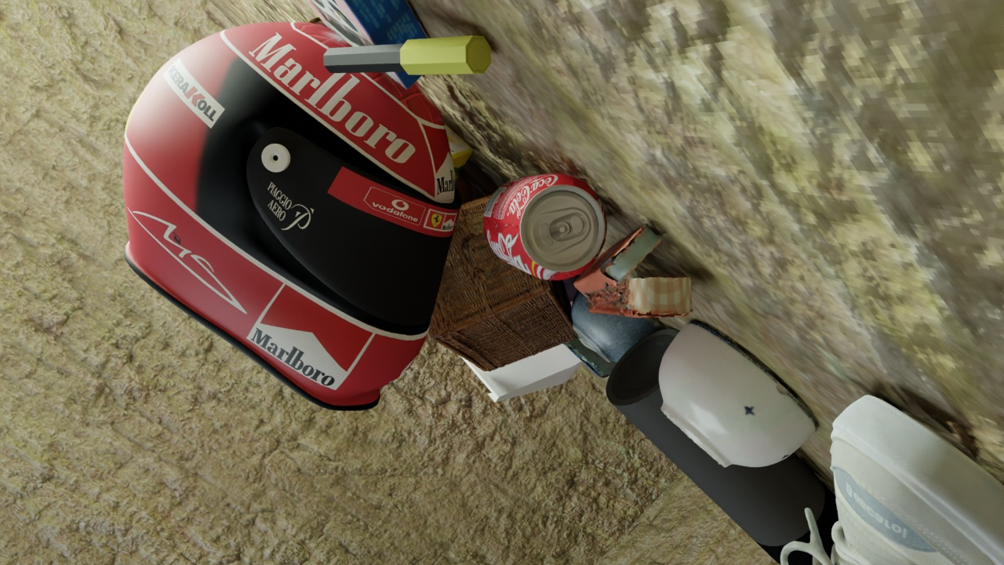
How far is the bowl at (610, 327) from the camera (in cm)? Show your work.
Opposite edges: (572, 298), (657, 330)
Actual span ≈ 8.5 cm
Span in the image = √((657 − 572)² + (330 − 298)²) = 91 px
Focal length ≈ 720 px
Distance from the camera = focal length × actual span / span in the image = 720 × 8.5 / 91 = 67.3 cm
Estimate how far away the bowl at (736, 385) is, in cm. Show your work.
Opposite edges: (666, 347), (790, 455)
Actual span ≈ 11.6 cm
Span in the image = √((790 − 666)² + (455 − 347)²) = 164 px
Distance from the camera = focal length × actual span / span in the image = 720 × 11.6 / 164 = 50.9 cm
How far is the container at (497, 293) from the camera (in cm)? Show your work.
Opposite edges: (463, 203), (571, 340)
Actual span ≈ 17.0 cm
Span in the image = √((571 − 463)² + (340 − 203)²) = 174 px
Distance from the camera = focal length × actual span / span in the image = 720 × 17.0 / 174 = 70.3 cm
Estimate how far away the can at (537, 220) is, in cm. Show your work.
Opposite edges: (483, 226), (606, 226)
Actual span ≈ 7.9 cm
Span in the image = 606 − 483 = 123 px
Distance from the camera = focal length × actual span / span in the image = 720 × 7.9 / 123 = 46.2 cm
